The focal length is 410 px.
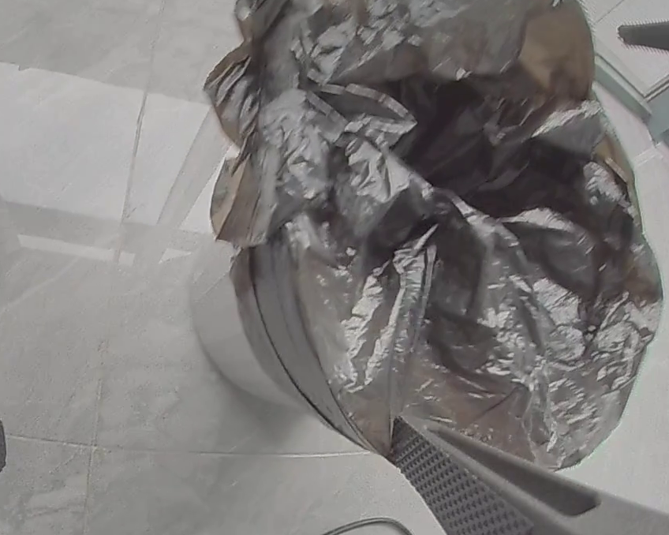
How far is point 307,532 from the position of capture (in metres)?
0.325

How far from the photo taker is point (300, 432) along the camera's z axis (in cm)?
34.6

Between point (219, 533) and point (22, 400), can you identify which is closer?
point (22, 400)

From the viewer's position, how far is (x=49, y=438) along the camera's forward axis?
9.17 inches

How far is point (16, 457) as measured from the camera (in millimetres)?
217

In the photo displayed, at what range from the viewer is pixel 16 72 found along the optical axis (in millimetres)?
279

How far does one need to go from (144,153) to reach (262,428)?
0.266 m

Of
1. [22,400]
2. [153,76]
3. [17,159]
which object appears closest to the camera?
[22,400]

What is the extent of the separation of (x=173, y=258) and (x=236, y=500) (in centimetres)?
20.6

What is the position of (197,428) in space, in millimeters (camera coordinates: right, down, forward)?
(-100, 129, 298)

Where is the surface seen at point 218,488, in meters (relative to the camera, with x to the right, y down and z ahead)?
(-0.080, 0.175, 0.295)

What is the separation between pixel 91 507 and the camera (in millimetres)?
237

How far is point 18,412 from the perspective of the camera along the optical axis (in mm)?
225

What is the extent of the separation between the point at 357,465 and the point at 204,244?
24.5cm

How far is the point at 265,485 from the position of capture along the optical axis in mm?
316

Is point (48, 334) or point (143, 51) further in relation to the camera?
point (143, 51)

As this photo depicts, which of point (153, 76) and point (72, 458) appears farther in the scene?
point (153, 76)

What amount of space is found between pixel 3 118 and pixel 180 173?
6.92 inches

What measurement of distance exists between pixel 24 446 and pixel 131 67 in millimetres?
369

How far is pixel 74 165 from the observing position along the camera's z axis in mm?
294

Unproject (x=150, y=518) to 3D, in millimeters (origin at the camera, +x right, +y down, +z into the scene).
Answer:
(-122, 192, 259)

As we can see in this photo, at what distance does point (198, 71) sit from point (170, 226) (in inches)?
7.61

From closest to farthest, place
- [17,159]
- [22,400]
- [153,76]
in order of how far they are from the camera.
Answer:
[22,400] < [17,159] < [153,76]
